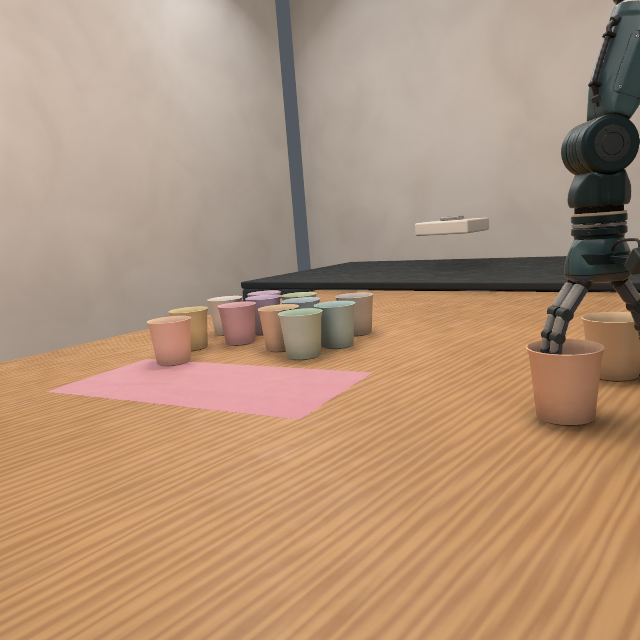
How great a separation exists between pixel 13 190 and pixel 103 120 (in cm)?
48.1

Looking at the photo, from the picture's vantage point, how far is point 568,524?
0.477m

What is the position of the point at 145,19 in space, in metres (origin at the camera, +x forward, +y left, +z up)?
(2.466, 0.731, 1.258)

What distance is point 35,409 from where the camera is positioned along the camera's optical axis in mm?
929

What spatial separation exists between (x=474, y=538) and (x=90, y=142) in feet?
7.397

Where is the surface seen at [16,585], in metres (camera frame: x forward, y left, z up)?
(0.453, 0.233, -0.204)

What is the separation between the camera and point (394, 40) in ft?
9.413

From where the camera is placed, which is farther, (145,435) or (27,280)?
(27,280)

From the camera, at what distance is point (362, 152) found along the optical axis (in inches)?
121.50

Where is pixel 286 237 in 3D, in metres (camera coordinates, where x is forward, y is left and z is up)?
(3.243, 0.184, 0.454)

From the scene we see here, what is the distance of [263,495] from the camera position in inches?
22.47

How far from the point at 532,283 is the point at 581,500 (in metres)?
1.349

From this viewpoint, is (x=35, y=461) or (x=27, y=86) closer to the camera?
(x=35, y=461)

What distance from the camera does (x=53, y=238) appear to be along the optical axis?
2.182 meters

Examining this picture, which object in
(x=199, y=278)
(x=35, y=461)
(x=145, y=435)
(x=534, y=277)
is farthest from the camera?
(x=199, y=278)

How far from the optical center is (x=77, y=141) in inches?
88.34

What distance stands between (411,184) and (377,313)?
154.4 centimetres

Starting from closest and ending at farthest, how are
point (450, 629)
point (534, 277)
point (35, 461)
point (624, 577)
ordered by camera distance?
point (450, 629), point (624, 577), point (35, 461), point (534, 277)

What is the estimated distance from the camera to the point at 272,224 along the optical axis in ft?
10.327

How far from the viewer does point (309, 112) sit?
10.627 ft

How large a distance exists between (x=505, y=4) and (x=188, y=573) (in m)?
2.753

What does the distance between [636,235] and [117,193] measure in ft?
6.945

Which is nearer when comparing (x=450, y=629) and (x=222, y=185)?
(x=450, y=629)
